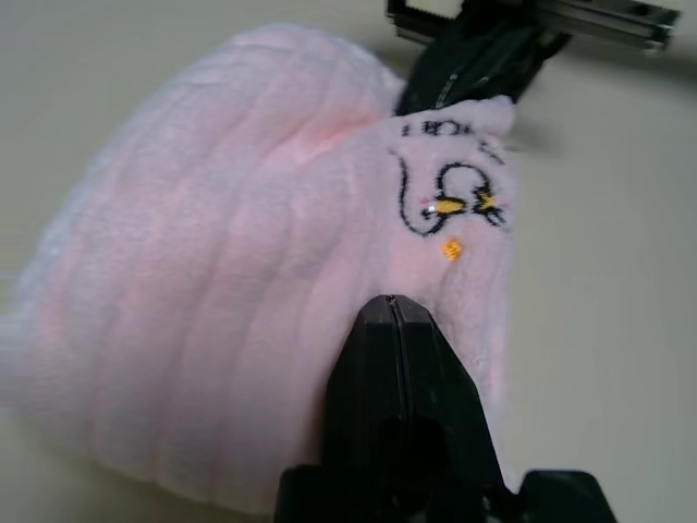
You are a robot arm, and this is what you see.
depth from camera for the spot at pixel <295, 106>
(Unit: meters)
0.123

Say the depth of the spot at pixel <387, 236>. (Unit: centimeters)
12.1

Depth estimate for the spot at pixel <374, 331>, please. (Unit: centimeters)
9.4

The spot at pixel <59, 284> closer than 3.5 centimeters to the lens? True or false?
false

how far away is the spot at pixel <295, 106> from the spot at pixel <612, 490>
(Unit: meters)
0.138

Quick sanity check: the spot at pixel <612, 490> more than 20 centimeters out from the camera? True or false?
false

